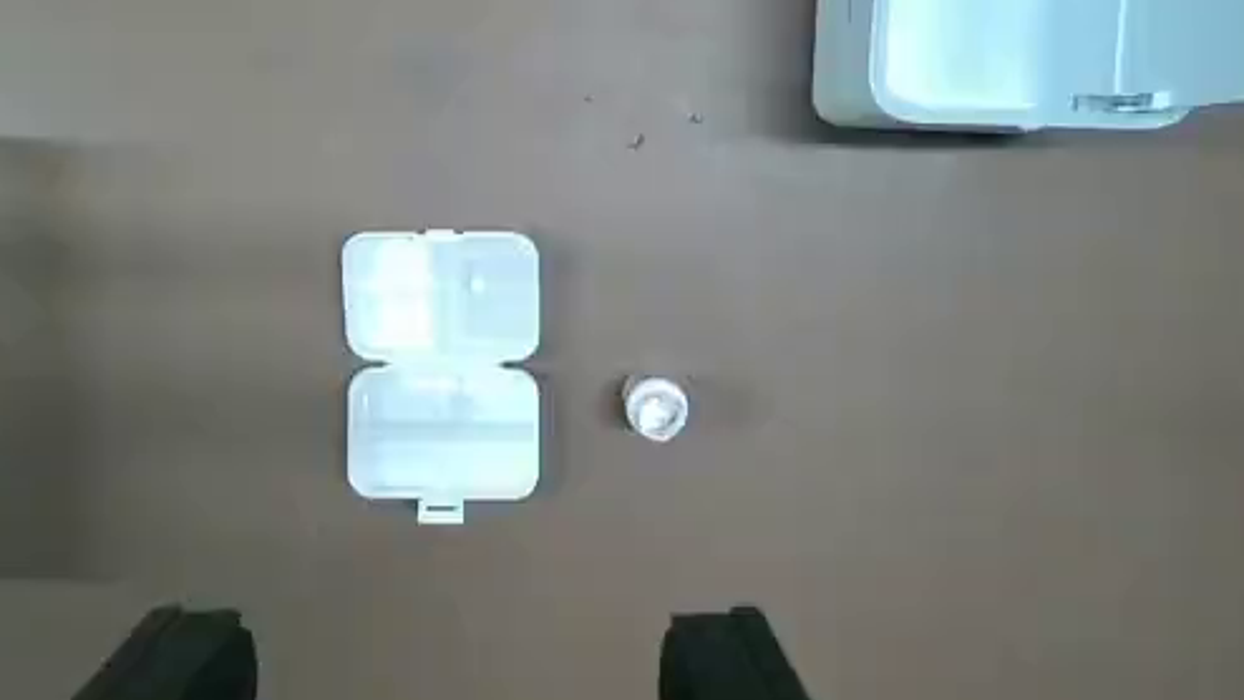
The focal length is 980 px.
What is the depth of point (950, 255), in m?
0.56
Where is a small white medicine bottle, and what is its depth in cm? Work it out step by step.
Position in the image: (658, 414)
Edge pixels: (623, 409), (688, 409)
Size in pixels = 688 - 623 = 65 px
Real size: about 3.6 cm
Distance from the camera = focal length * real size / size in pixels = 980 * 3.6 / 65 = 54.3 cm
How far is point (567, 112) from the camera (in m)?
0.55
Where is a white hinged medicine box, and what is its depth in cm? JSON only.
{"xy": [441, 371], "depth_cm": 56.2}
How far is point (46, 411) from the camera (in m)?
0.58
